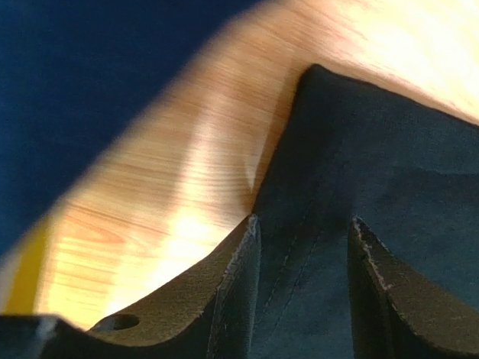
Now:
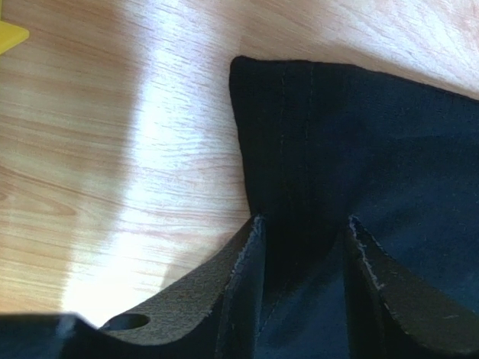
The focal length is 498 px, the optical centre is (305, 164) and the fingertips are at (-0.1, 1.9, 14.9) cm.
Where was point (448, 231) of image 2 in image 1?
[475, 262]
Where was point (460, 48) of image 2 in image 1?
out of view
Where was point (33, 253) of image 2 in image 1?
[78, 277]
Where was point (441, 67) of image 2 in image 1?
out of view
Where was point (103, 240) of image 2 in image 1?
[146, 266]
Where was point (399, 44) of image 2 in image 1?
[446, 94]
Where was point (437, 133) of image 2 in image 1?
[474, 174]
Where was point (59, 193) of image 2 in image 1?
[109, 222]
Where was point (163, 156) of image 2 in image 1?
[214, 190]
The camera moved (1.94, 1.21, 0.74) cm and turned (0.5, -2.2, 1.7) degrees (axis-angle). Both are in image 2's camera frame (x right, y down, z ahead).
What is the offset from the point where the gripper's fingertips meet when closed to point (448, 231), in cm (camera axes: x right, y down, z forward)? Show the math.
Same point in image 1: (475, 262)
Lens distortion: small
Corrected for the turn = (475, 262) rotated by (-0.5, 2.2, -1.7) degrees = (500, 262)
Disparity in x = 500 - 448 = 52 px
Pixels from centre = 500 - 305 = 195 px
Depth = (focal length * move right - pixels from centre * move ahead) / disparity = (498 * 1.94 - 195 * 0.74) / 52 = (966.12 - 144.3) / 52 = 821.82 / 52 = 15.8 cm
Right of the camera = (x - centre x) * depth / focal length = (448 - 305) * 15.8 / 498 = 4.5 cm
Down from the camera = (y - centre y) * depth / focal length = (231 - 164) * 15.8 / 498 = 2.1 cm
From the fingertips = (right, down, depth) - fingertips = (4.5, 2.1, 15.8) - (-0.1, 1.9, 14.9) = (4.6, 0.2, 0.9) cm
Is that point where the fingertips would close? maybe
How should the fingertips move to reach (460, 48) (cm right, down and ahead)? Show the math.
Same point in image 1: out of view, so can't triangulate
Depth by eye ≈ 13.2 cm
Right of the camera = (x - centre x) * depth / focal length = (460 - 305) * 13.2 / 498 = 4.1 cm
Down from the camera = (y - centre y) * depth / focal length = (48 - 164) * 13.2 / 498 = -3.1 cm
From the fingertips = (right, down, depth) - fingertips = (4.1, -3.1, 13.2) - (-0.1, 1.9, 14.9) = (4.2, -5.0, -1.7) cm
Is that point where the fingertips would close? no
